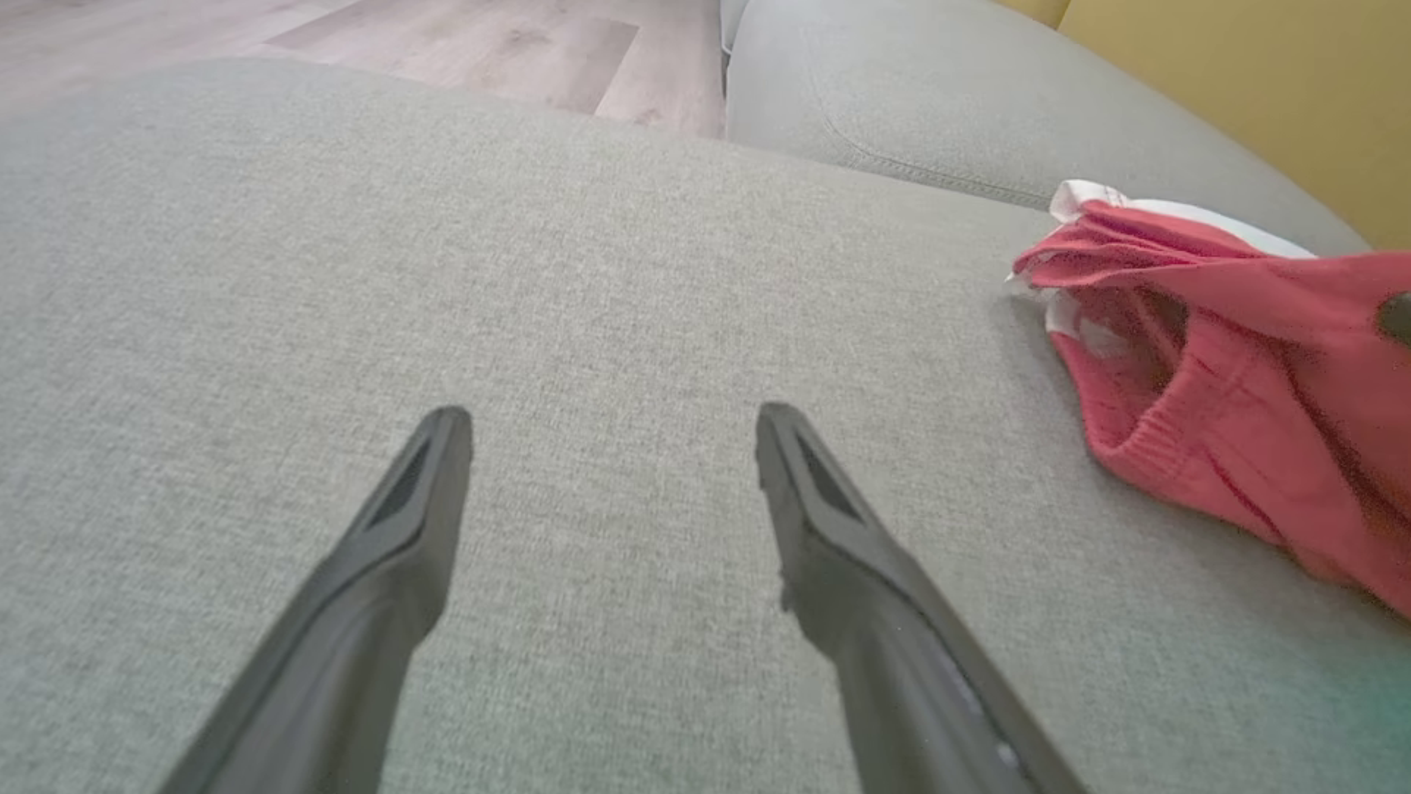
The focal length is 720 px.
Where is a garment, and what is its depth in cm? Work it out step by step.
Location: (1270, 397)
Opposite edges: (1251, 532), (1392, 253)
Apparent size = sqrt((1392 - 1251)^2 + (532 - 253)^2) = 313 px
Physical size ≈ 7.9 cm
Depth = focal length * physical size / apparent size = 720 * 7.9 / 313 = 18.2 cm
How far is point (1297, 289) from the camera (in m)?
0.181
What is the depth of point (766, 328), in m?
0.242
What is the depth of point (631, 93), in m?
1.644
